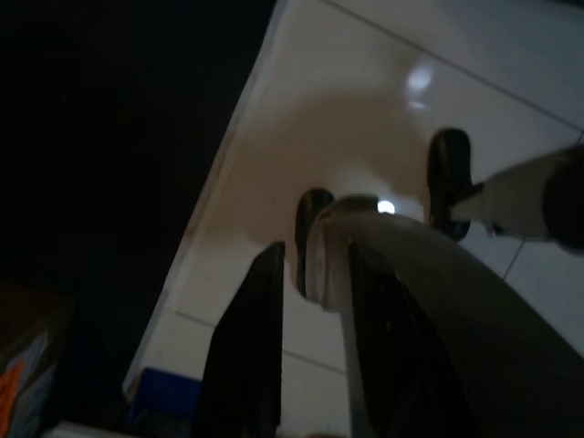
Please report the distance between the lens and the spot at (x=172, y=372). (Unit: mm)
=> 673 millimeters.
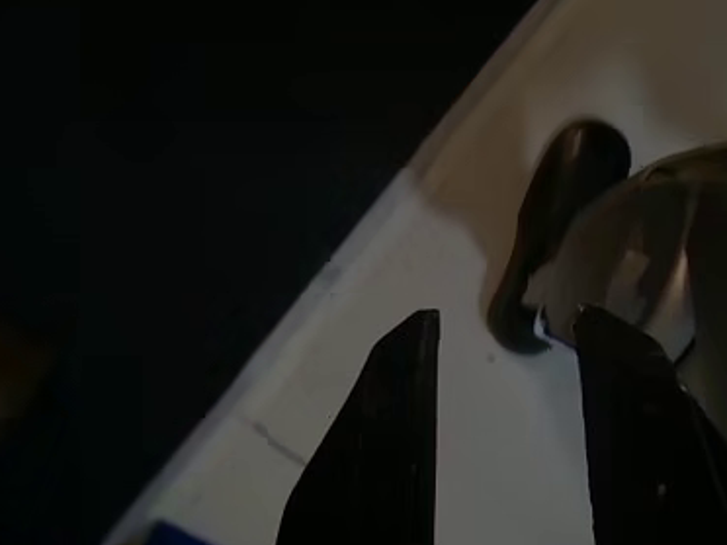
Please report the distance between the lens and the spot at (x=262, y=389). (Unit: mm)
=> 675 millimeters.
